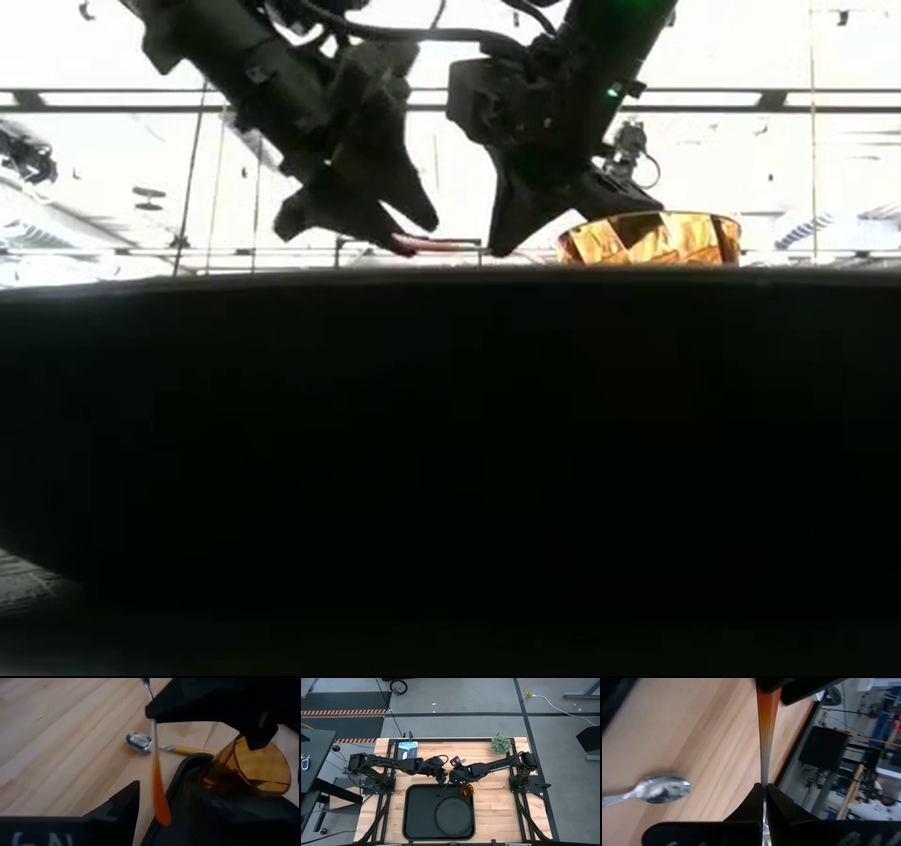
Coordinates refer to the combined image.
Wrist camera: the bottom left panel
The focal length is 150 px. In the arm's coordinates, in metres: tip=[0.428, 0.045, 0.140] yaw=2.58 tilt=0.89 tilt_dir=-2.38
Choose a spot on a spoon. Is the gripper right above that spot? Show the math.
Spoon: at (139, 741)
Going straight down, the gripper lands at: (130, 819)
Error right in the image ≈ 0.003 m
Error up in the image ≈ 0.125 m
Image right, in the arm's axes = (cos(yaw), sin(yaw)) = (cos(2.58), sin(2.58)) = (-0.846, 0.533)
Image up, in the arm's axes = (-sin(yaw), cos(yaw)) = (-0.533, -0.846)
Move = error right × image right + error up × image up = 0.003 × (-0.846, 0.533) + 0.125 × (-0.533, -0.846) = (-0.069, -0.104) m
Goal = tip + move = (0.428, 0.045) + (-0.069, -0.104) = (0.359, -0.059) m
Length of the move = √((-0.069)² + (-0.104)²) = 0.125 m
Lined up (within 0.02 m)? 0.125 ≥ 0.02, so no
